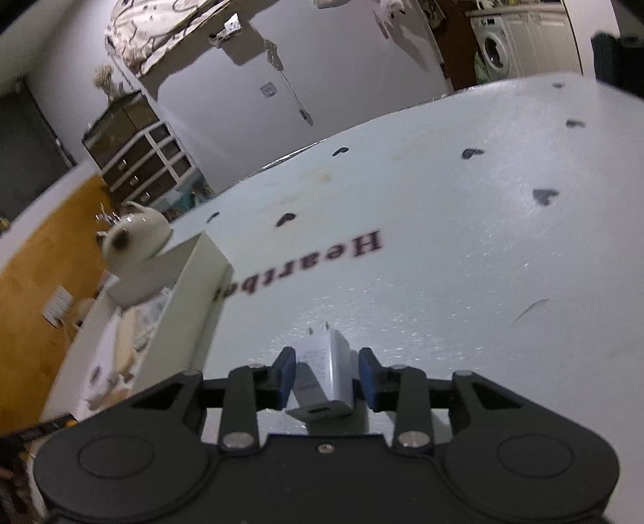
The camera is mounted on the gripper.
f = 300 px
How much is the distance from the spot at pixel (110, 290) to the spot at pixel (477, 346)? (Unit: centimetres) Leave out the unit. 52.8
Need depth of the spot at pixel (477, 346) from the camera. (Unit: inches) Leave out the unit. 5.9
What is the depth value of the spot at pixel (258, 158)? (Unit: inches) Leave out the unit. 48.0
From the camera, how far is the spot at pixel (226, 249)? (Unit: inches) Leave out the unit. 15.4
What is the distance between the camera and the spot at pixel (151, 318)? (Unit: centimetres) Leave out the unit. 33.3
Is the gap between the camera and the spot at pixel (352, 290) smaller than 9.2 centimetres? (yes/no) no
